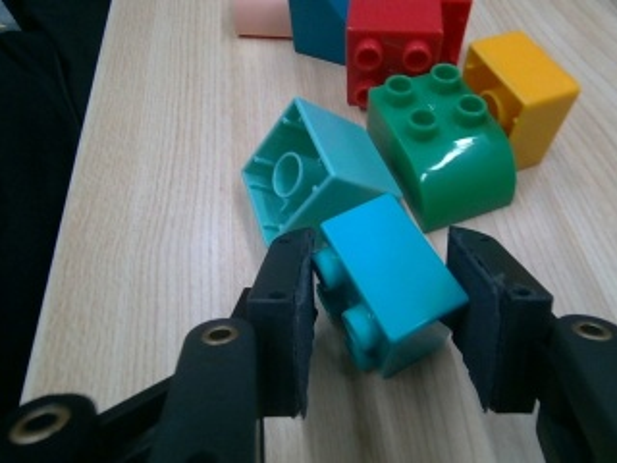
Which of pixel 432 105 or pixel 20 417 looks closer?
pixel 20 417

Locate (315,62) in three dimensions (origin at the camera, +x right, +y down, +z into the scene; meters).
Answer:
(0.003, -0.071, 0.177)

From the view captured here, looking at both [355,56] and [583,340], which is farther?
[355,56]

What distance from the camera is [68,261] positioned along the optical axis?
0.14 m

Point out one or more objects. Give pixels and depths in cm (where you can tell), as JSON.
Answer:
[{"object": "teal brick", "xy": [315, 174]}, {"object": "cyan brick", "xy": [382, 280]}, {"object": "green brick", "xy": [440, 149], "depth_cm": 12.1}]

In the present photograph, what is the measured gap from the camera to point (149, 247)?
0.14 metres

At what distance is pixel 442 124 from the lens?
125mm

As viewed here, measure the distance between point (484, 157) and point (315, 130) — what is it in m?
0.05

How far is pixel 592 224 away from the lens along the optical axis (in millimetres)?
124

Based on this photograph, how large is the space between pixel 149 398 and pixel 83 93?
8.11 inches

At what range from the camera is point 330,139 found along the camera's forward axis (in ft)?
0.38

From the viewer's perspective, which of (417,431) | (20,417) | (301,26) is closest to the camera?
(20,417)

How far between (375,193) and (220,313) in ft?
0.18

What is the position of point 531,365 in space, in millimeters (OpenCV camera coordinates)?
(39, 23, 69)

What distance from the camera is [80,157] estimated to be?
0.522 feet

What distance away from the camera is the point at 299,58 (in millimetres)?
179

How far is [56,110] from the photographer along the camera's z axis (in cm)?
21.9

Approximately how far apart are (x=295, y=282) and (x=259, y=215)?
5.4cm
